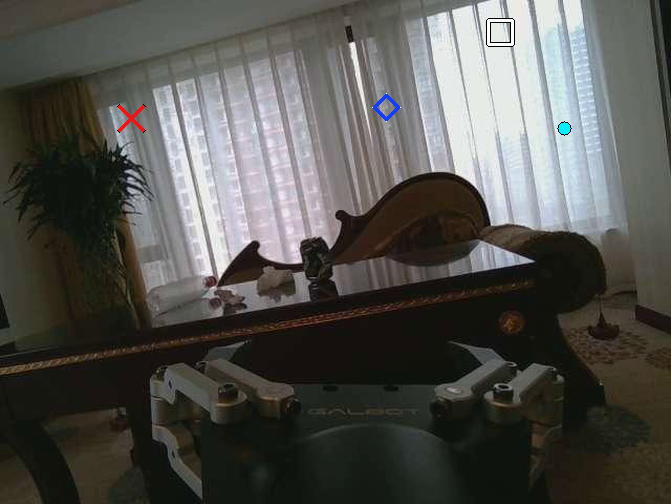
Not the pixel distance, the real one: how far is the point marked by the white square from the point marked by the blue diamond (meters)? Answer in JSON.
{"result_m": 0.89}

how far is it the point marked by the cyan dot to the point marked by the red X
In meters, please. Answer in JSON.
{"result_m": 3.09}

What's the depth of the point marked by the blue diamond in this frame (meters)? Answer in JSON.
{"result_m": 2.87}

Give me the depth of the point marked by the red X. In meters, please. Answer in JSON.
{"result_m": 3.06}

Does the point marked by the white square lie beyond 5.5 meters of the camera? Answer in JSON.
{"result": false}

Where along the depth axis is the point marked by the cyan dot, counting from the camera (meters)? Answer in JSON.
{"result_m": 2.73}

